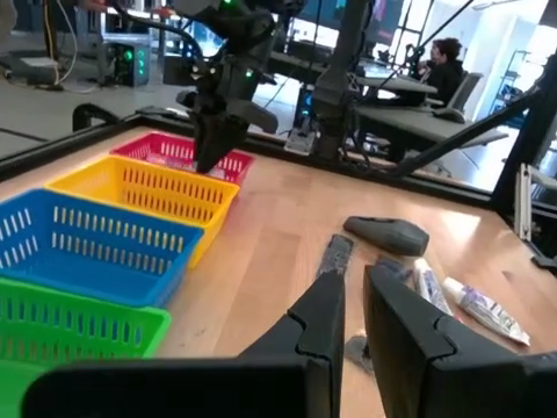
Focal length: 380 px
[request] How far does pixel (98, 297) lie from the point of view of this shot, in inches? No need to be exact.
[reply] 9 inches.
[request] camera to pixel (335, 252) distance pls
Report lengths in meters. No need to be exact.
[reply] 0.44 meters.
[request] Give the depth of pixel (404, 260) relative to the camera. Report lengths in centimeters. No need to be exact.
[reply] 46 centimeters.
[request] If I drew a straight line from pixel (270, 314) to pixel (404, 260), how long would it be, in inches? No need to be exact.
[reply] 8 inches.
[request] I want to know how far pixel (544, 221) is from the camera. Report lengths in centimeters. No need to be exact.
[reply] 72 centimeters.
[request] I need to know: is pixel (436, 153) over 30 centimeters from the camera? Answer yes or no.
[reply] Yes.
